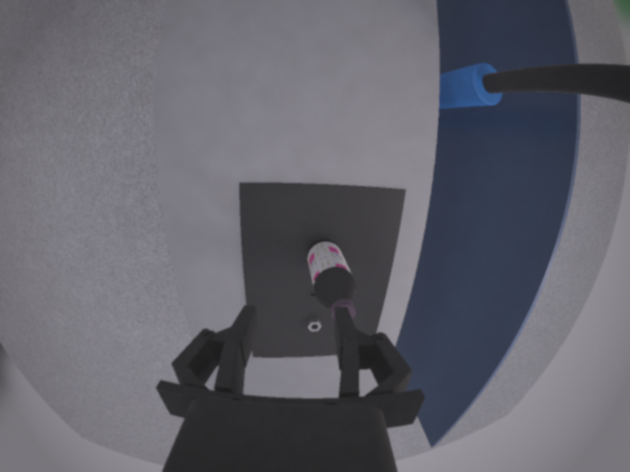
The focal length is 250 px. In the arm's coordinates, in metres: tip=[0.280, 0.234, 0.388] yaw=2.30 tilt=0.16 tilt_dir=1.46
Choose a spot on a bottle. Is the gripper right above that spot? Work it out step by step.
Bottle: pixel (331, 276)
Spot straight below the gripper: (286, 201)
Offset right in the image ≈ 0.056 m
Offset up in the image ≈ -0.074 m
Image right, in the arm's axes = (cos(yaw), sin(yaw)) = (cos(2.30), sin(2.30)) = (-0.666, 0.746)
Image up, in the arm's axes = (-sin(yaw), cos(yaw)) = (-0.746, -0.666)
Move = offset right * image right + offset up * image up = 0.056 * (-0.666, 0.746) + (-0.074) * (-0.746, -0.666) = (0.018, 0.091) m
New position = tip + move = (0.280, 0.234) + (0.018, 0.091) = (0.298, 0.325) m
Distance to move = sqrt(0.018^2 + 0.091^2) = 0.093 m
Lined up (within 0.02 m)? 0.093 >= 0.02, so no
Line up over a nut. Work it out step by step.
Nut: pixel (314, 322)
Spot straight below the gripper: (286, 201)
Offset right in the image ≈ 0.048 m
Offset up in the image ≈ -0.255 m
Image right, in the arm's axes = (cos(yaw), sin(yaw)) = (cos(2.30), sin(2.30)) = (-0.666, 0.746)
Image up, in the arm's axes = (-sin(yaw), cos(yaw)) = (-0.746, -0.666)
Move = offset right * image right + offset up * image up = 0.048 * (-0.666, 0.746) + (-0.255) * (-0.746, -0.666) = (0.158, 0.206) m
New position = tip + move = (0.280, 0.234) + (0.158, 0.206) = (0.438, 0.440) m
Distance to move = sqrt(0.158^2 + 0.206^2) = 0.260 m
Lined up before the move (within 0.02 m)? 0.260 >= 0.02, so no
